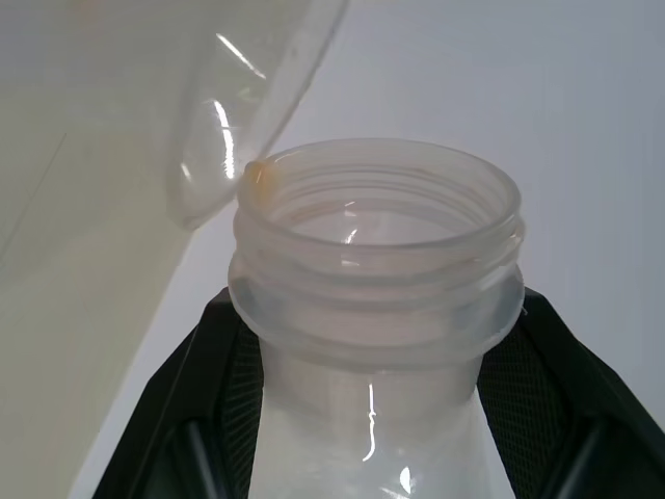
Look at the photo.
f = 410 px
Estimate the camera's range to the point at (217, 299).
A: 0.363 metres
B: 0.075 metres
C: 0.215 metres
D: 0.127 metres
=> B
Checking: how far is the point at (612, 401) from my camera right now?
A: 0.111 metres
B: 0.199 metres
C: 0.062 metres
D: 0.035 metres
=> C
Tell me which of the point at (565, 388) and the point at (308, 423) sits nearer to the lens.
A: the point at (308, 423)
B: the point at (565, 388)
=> B
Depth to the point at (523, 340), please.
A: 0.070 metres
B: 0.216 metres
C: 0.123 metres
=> A
